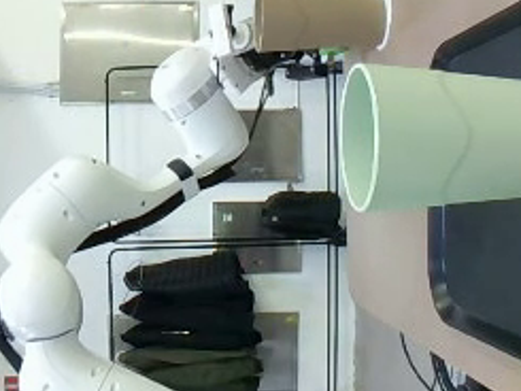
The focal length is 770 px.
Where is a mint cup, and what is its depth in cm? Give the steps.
Location: (432, 137)
Endpoints: (477, 77), (477, 200)
Apparent size = 200 - 77 = 123 px
Actual size ≈ 7.0 cm
Depth = focal length · actual size / apparent size = 770 · 7.0 / 123 = 43.8 cm
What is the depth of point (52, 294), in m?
0.966
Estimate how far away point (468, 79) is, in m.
0.417
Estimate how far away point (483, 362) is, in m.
0.638
